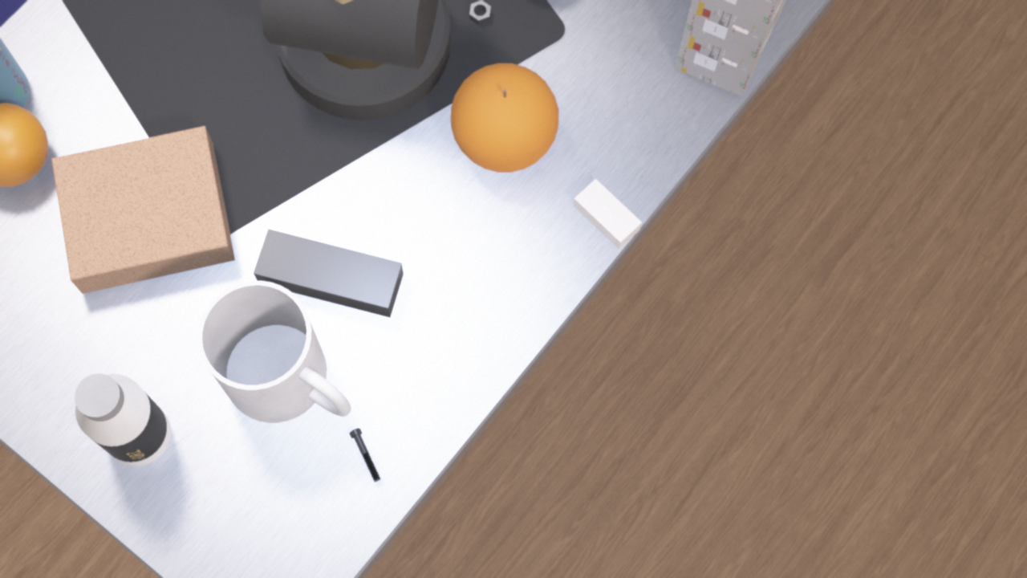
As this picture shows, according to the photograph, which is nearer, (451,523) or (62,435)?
(62,435)

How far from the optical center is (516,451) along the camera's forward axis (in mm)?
2006

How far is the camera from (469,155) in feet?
3.680

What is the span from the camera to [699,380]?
204.0 centimetres

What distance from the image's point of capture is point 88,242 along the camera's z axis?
1.102m

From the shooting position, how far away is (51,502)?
6.487ft

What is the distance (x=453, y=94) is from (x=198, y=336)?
11.98 inches

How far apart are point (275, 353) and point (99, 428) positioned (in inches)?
6.23

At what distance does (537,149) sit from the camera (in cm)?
111.2

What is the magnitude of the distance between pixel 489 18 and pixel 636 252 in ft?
3.077

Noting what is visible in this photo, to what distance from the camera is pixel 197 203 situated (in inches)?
43.78

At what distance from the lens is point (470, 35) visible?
3.926 ft

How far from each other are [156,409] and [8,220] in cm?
21.7

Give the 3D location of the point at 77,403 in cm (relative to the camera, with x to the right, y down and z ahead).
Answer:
(-29.0, 7.6, 97.8)

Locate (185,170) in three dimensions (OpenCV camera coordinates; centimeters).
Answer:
(-25.0, -9.0, 112.0)

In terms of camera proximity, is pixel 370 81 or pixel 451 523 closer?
pixel 370 81

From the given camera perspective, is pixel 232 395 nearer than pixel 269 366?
Yes
